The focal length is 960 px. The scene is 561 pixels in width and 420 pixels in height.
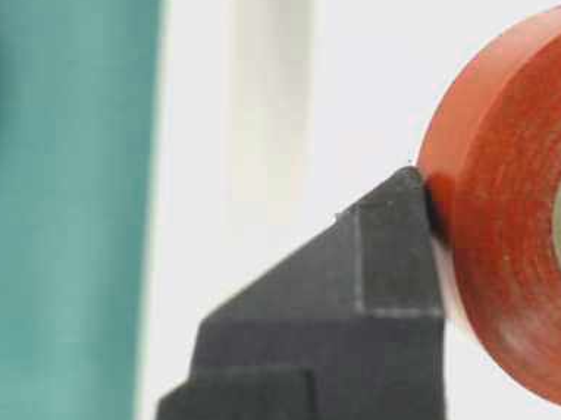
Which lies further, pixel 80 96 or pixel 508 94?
pixel 80 96

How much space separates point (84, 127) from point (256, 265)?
5.7 centimetres

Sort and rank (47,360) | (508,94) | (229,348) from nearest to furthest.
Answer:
1. (229,348)
2. (508,94)
3. (47,360)

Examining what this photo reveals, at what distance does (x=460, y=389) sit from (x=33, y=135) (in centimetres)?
12.3

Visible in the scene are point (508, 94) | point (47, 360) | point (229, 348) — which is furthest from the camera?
point (47, 360)

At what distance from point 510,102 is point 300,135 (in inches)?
3.93

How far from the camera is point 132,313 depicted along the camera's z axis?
230 mm

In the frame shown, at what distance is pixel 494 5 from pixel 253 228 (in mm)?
98

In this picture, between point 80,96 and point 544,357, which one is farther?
point 80,96

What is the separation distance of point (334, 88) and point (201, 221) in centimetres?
6.8

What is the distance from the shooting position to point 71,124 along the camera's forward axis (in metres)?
0.232

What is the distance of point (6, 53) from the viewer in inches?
9.10

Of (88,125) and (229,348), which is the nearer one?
(229,348)

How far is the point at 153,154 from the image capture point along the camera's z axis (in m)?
0.235

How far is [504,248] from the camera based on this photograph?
150 mm

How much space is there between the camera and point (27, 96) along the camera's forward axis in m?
0.231

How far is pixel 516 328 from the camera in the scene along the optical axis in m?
0.152

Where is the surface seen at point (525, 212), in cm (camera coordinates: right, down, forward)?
(3.9, 0.0, 15.0)

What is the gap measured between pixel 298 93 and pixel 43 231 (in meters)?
0.071

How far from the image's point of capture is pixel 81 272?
0.752 ft

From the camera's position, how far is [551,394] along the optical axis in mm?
154

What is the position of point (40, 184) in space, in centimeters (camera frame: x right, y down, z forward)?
(-5.7, -0.6, 22.9)

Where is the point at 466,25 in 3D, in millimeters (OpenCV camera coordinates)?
(50, -49, 253)
